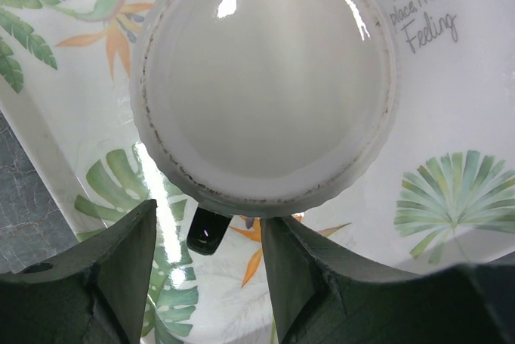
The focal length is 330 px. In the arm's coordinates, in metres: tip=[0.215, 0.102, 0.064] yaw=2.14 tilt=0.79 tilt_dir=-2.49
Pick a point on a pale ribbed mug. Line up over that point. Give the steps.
Pale ribbed mug: at (263, 93)
Going straight down, the gripper lands at: (216, 188)
Gap right in the image ≈ 0.021 m
Gap up in the image ≈ 0.045 m
Image right, in the arm's axes = (cos(yaw), sin(yaw)) = (cos(2.14), sin(2.14)) = (-0.539, 0.842)
Image up, in the arm's axes = (-sin(yaw), cos(yaw)) = (-0.842, -0.539)
Move = gap right * image right + gap up * image up = 0.021 * (-0.539, 0.842) + 0.045 * (-0.842, -0.539) = (-0.049, -0.007) m
Target = tip + move = (0.215, 0.102) + (-0.049, -0.007) = (0.166, 0.095) m
Distance to move = sqrt((-0.049)^2 + (-0.007)^2) = 0.049 m
Lined up before the move (within 0.02 m)? 0.049 >= 0.02, so no
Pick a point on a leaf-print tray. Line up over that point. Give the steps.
Leaf-print tray: at (467, 131)
Going straight down, the gripper lands at: (216, 188)
Gap right in the image ≈ 0.144 m
Gap up in the image ≈ 0.035 m
Image right, in the arm's axes = (cos(yaw), sin(yaw)) = (cos(2.14), sin(2.14)) = (-0.539, 0.842)
Image up, in the arm's axes = (-sin(yaw), cos(yaw)) = (-0.842, -0.539)
Move = gap right * image right + gap up * image up = 0.144 * (-0.539, 0.842) + 0.035 * (-0.842, -0.539) = (-0.107, 0.102) m
Target = tip + move = (0.215, 0.102) + (-0.107, 0.102) = (0.108, 0.204) m
Distance to move = sqrt((-0.107)^2 + 0.102^2) = 0.148 m
Lined up before the move (within 0.02 m)? 0.148 >= 0.02, so no
